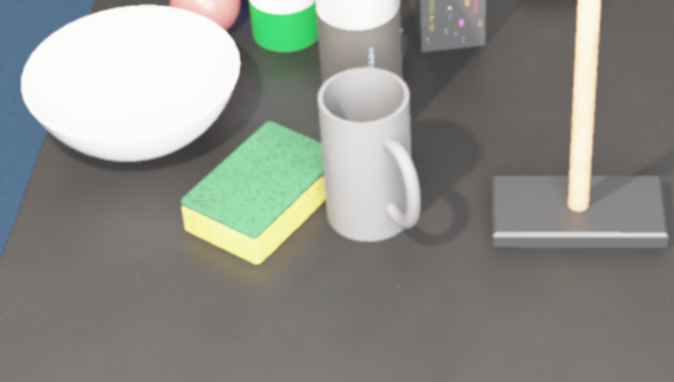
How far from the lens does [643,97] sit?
4.602 feet

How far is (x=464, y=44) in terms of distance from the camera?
4.791 feet

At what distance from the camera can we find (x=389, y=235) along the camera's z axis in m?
1.297

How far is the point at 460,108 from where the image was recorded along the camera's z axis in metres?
1.405

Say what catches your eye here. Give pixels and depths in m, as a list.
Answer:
- bowl (131, 81): 1.441 m
- sponge (258, 193): 1.296 m
- mug (367, 154): 1.238 m

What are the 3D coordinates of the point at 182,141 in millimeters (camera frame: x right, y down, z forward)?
(-120, -38, 1337)

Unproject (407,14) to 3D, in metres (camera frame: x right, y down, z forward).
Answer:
(0.061, -0.153, 1.503)

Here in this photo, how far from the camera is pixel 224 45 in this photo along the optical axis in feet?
4.597

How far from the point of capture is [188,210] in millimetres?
1296

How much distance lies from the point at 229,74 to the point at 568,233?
30.6 cm

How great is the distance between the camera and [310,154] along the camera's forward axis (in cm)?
132.5

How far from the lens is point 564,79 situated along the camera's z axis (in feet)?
4.674

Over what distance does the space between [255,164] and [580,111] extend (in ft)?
0.837

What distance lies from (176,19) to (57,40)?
0.099 m

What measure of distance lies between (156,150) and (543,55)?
343 millimetres
